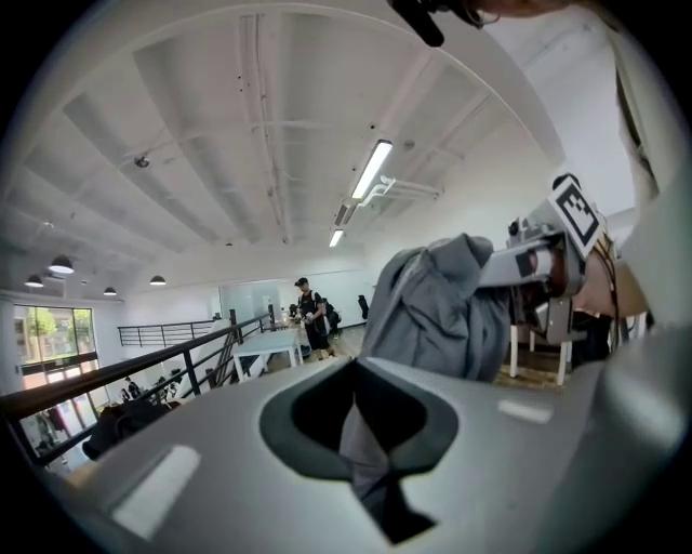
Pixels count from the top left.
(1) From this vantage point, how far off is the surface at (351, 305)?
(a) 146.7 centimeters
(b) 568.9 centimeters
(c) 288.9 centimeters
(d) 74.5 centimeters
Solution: (b) 568.9 centimeters
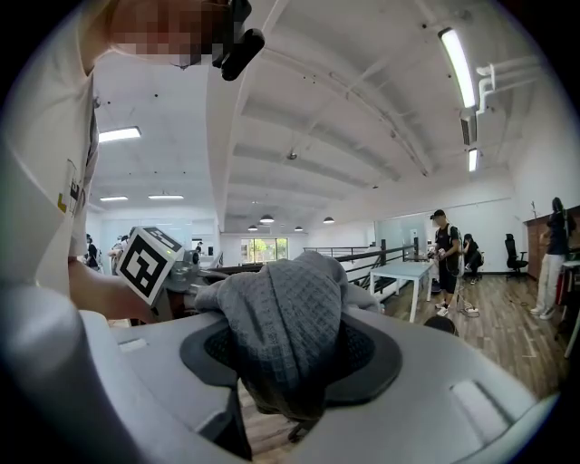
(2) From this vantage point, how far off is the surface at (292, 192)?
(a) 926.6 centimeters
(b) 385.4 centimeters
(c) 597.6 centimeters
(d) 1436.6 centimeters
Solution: (c) 597.6 centimeters
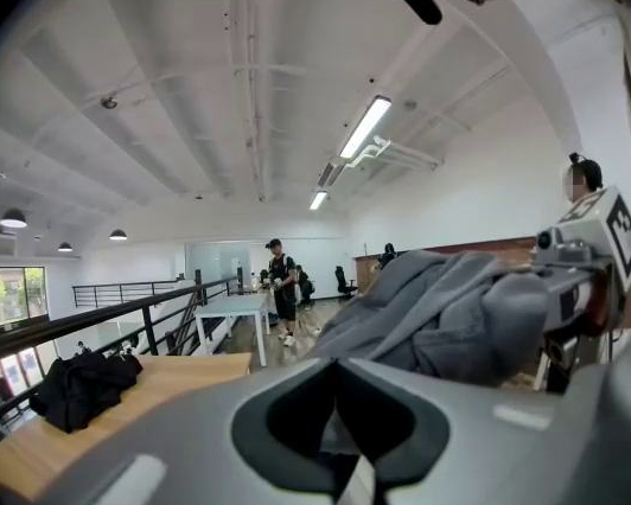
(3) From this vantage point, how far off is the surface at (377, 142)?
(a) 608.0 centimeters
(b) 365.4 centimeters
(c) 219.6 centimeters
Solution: (c) 219.6 centimeters
